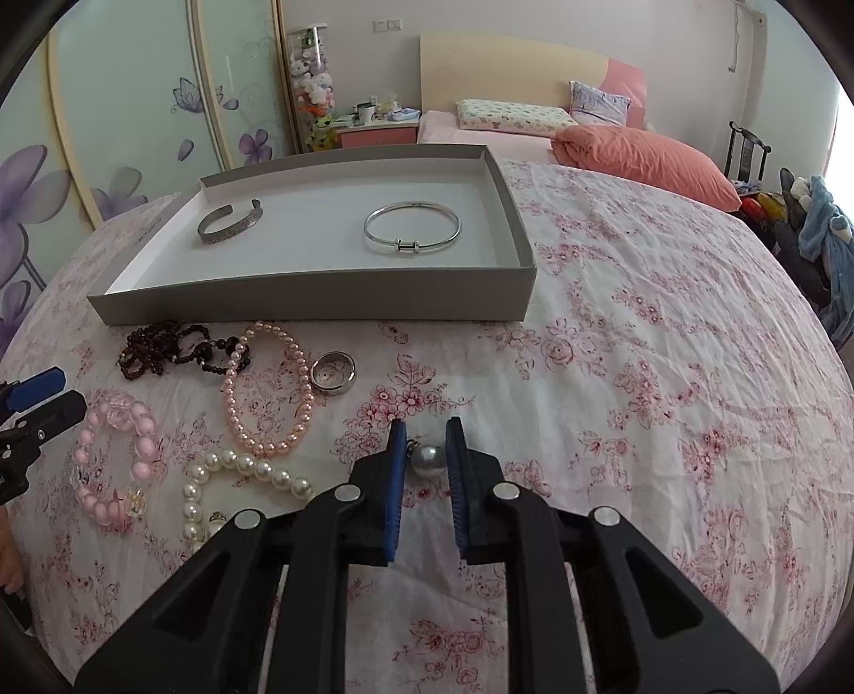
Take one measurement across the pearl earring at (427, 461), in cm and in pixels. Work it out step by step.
Actual span ~ 1.3 cm
Endpoints: (427, 444), (428, 477)
Apparent span = sqrt((428 - 427)**2 + (477 - 444)**2) = 33 px
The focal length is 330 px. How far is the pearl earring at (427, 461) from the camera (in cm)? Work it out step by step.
Depth = focal length * actual span / apparent span = 330 * 1.3 / 33 = 13.0 cm
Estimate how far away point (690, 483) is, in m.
0.10
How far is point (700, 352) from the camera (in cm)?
15.2
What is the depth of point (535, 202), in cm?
26.4
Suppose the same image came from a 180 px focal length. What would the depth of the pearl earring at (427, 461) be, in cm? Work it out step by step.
Depth = focal length * actual span / apparent span = 180 * 1.3 / 33 = 7.1 cm
